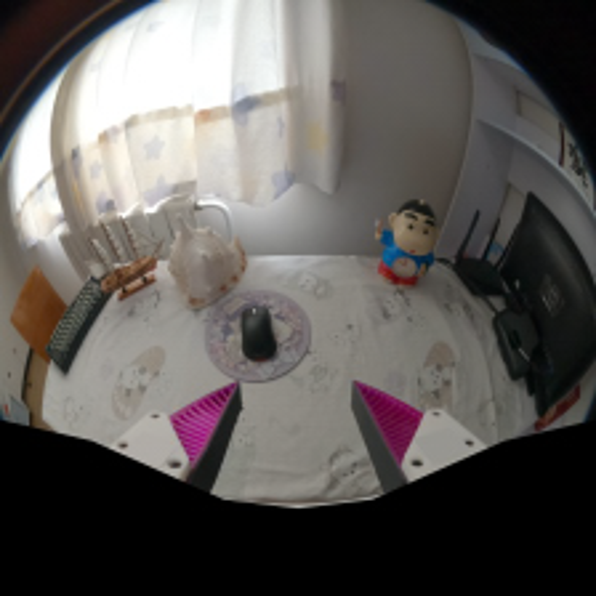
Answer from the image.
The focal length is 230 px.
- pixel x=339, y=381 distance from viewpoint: 41.3cm.
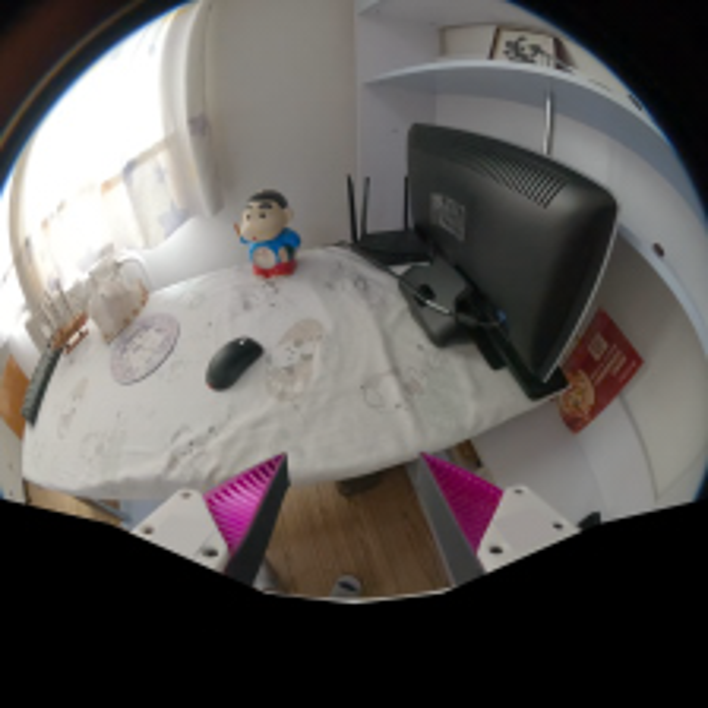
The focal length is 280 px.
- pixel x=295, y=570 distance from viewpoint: 86.3cm.
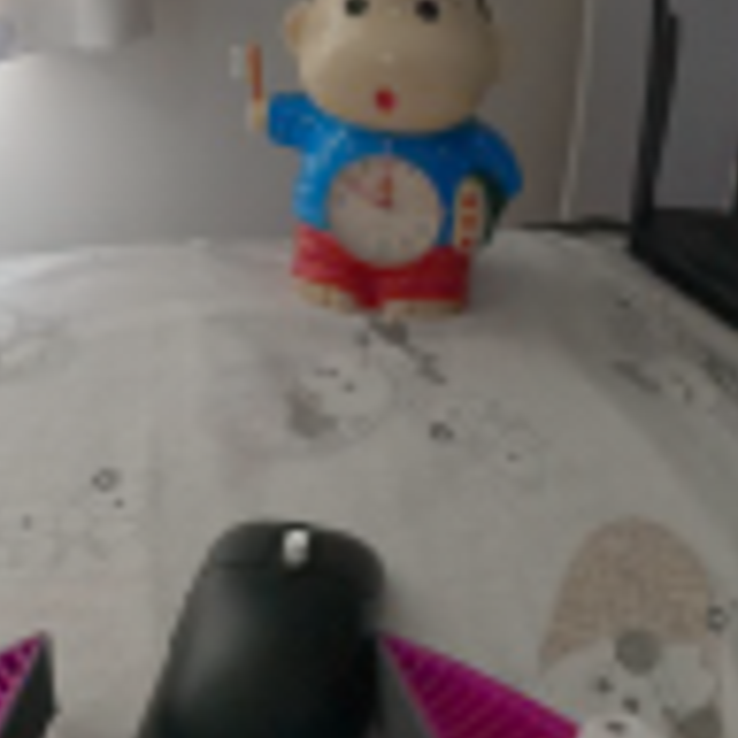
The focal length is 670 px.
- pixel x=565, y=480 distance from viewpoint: 30.0cm.
